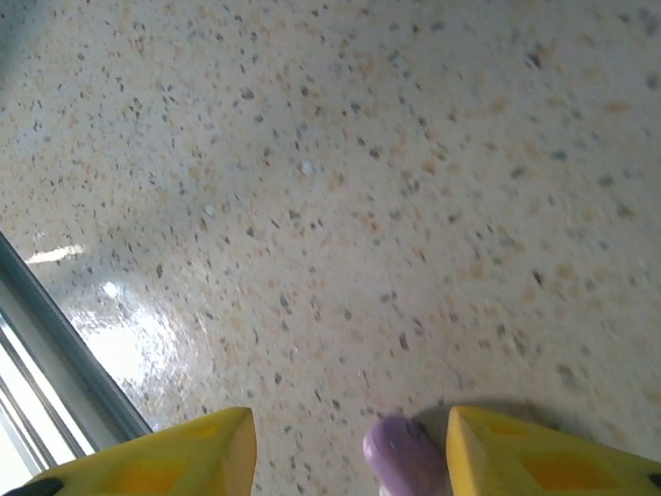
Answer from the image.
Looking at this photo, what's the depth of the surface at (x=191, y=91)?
Depth: 146 mm.

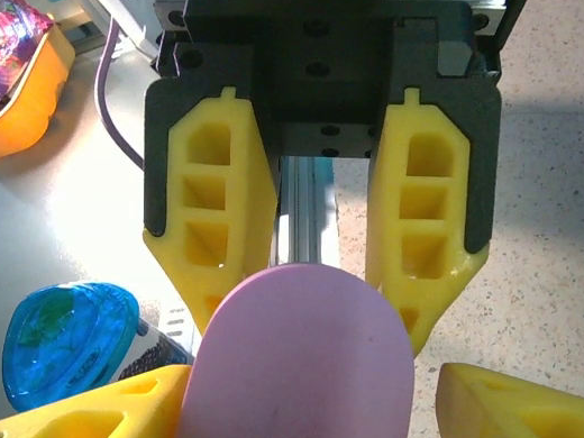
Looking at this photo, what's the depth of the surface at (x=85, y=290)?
Depth: 314 mm.

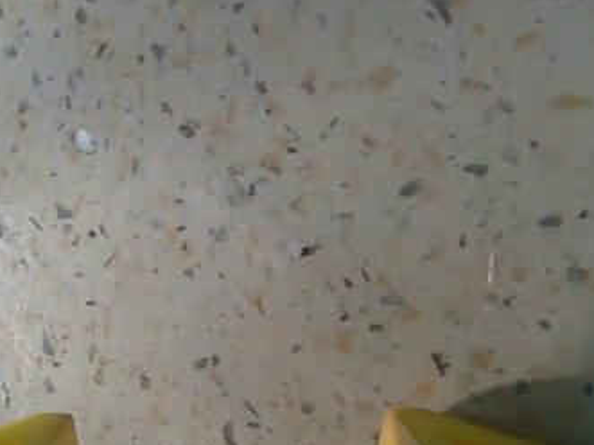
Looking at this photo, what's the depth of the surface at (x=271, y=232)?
Depth: 99 mm.

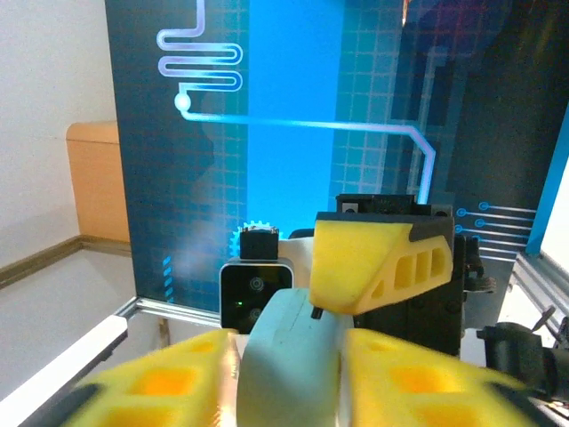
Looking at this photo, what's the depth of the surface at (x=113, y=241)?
Depth: 2394 mm.

